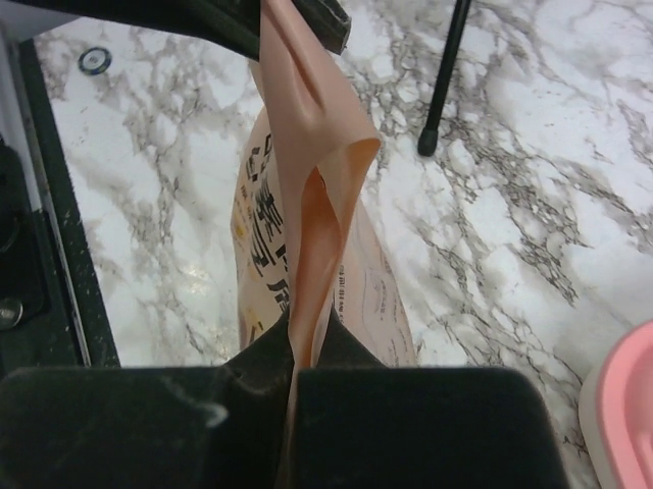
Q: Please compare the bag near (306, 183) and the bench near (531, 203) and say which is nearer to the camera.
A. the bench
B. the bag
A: B
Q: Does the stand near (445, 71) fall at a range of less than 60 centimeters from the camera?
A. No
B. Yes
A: B
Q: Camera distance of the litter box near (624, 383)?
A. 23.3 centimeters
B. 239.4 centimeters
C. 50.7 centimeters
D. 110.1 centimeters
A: A
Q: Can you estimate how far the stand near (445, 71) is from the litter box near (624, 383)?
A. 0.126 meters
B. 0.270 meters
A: B
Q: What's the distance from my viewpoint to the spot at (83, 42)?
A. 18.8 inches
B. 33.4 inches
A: A
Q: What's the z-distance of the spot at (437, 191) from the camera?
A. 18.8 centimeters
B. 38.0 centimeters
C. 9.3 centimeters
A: B
